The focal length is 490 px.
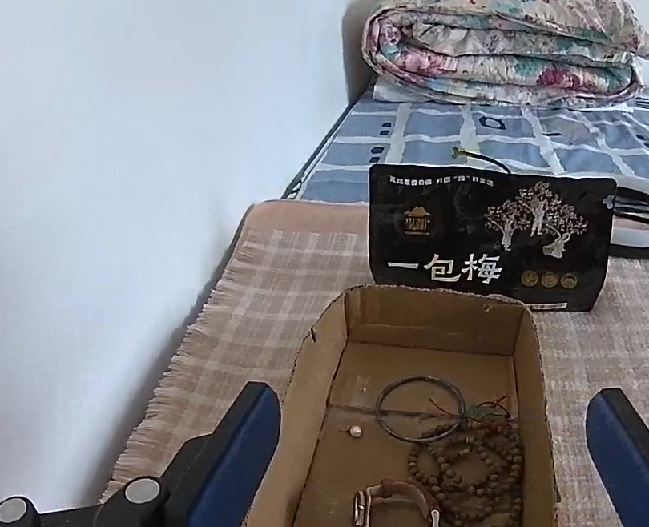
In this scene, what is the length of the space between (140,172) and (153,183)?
0.084 ft

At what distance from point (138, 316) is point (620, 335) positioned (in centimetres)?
46.7

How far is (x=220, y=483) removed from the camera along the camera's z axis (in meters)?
0.089

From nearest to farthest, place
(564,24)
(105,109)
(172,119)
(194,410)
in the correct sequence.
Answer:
(105,109), (194,410), (172,119), (564,24)

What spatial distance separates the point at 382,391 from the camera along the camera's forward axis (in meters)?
0.396

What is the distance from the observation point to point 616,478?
0.084 meters

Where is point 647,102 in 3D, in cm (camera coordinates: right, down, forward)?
(94.2, -49.6, 118.9)

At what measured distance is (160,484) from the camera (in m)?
0.084

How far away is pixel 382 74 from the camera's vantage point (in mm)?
1146

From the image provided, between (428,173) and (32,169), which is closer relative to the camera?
(32,169)

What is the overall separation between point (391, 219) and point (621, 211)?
17.12 inches

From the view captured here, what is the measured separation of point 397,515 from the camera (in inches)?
11.96

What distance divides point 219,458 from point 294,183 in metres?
0.781

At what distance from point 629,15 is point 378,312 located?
1038 millimetres

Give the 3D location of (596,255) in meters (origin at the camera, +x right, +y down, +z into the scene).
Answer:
(0.258, -0.008, 0.421)

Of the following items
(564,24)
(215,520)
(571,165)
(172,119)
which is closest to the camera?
(215,520)

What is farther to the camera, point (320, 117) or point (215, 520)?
point (320, 117)

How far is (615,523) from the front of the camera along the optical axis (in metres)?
0.268

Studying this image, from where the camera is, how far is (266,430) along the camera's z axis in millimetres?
112

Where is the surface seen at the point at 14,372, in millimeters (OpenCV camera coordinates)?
(-220, 73, 288)

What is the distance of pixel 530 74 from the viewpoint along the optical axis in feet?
3.545

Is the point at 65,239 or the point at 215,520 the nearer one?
the point at 215,520

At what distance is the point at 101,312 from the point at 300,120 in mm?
595
